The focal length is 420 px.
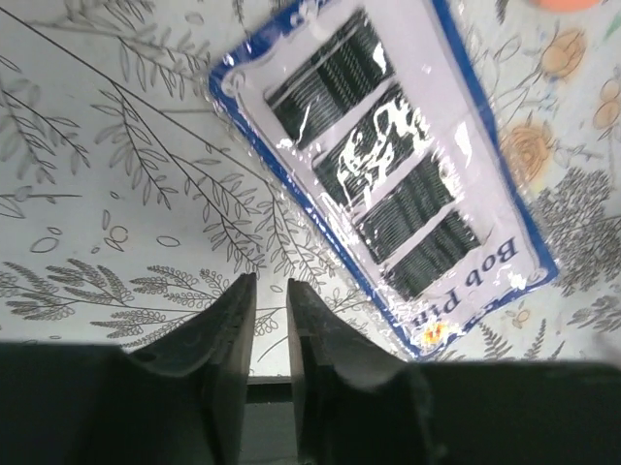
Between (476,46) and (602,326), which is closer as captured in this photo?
(476,46)

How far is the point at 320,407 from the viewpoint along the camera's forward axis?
0.078m

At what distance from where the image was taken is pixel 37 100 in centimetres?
11.2

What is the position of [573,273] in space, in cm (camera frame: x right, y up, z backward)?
(13.3, -2.1, -22.3)

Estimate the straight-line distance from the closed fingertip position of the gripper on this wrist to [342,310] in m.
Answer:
0.046

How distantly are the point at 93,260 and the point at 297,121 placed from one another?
84 millimetres

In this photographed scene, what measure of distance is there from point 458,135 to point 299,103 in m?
0.064

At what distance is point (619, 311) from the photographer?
9.87 inches

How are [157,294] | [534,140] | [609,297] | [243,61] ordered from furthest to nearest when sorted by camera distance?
[609,297]
[534,140]
[157,294]
[243,61]

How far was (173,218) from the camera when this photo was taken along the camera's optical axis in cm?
14.0

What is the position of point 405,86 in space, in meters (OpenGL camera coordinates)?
(0.032, 0.051, -0.148)

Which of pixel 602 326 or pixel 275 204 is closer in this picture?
pixel 275 204

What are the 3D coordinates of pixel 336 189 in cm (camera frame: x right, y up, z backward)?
(0.9, 1.6, -15.6)

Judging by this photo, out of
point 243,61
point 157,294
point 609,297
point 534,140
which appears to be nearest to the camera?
point 243,61

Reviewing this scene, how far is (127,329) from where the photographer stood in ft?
0.497

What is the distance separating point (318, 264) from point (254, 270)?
2.6cm

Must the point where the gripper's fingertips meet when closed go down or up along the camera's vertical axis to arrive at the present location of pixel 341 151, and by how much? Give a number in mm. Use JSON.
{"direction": "up", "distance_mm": 49}

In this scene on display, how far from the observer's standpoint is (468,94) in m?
0.157

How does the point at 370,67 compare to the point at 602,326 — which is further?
the point at 602,326

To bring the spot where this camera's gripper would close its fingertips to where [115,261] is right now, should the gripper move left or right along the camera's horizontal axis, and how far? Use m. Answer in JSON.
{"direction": "left", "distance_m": 0.052}

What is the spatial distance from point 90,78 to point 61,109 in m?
0.013

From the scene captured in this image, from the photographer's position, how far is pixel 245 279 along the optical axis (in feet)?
0.475

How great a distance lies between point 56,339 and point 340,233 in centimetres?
11.2

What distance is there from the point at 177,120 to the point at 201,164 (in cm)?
1.6

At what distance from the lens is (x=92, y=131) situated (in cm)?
12.0

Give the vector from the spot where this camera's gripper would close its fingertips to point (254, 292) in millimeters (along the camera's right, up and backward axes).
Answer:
(-5, -1, -2)

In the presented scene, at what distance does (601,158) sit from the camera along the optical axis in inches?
7.66
